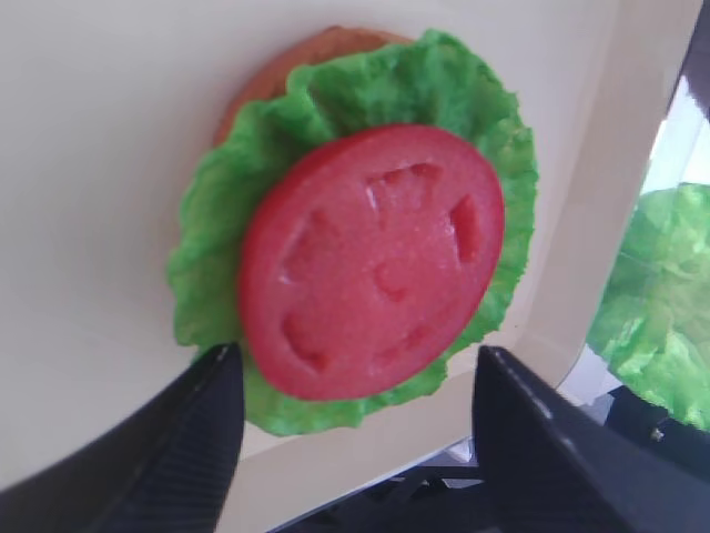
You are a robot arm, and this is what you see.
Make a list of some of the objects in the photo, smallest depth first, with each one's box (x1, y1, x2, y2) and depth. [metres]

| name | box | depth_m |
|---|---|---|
| green lettuce leaf | [168, 31, 538, 435] | 0.136 |
| red tomato slice | [237, 124, 505, 401] | 0.136 |
| green lettuce leaf | [587, 184, 710, 430] | 0.268 |

